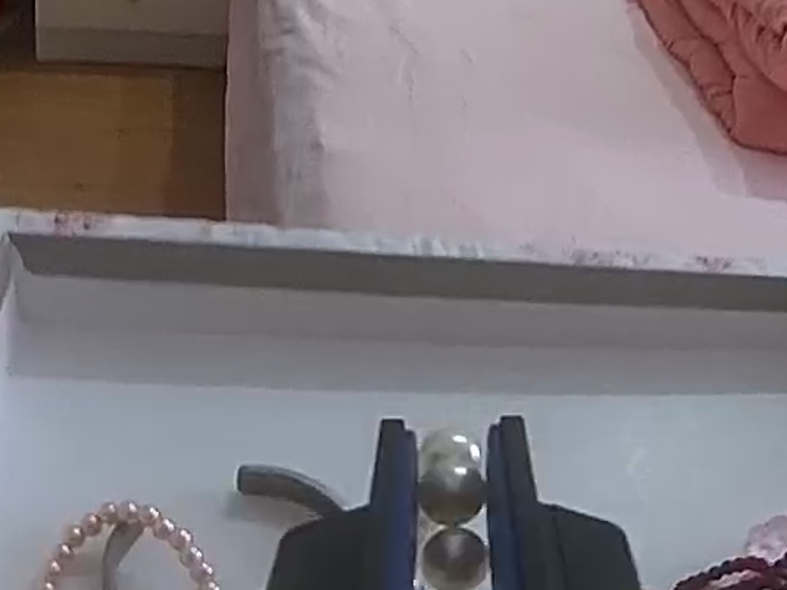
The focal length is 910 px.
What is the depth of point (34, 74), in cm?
174.3
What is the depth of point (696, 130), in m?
1.174
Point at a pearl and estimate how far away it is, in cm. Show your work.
Position in the image: (450, 486)
Edge pixels: (452, 430), (452, 524)
Size in pixels = 524 - 430 = 94 px
Physical size ≈ 1.3 cm
Depth = focal length × physical size / size in pixels = 910 × 1.3 / 94 = 12.6 cm
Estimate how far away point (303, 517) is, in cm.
22.4
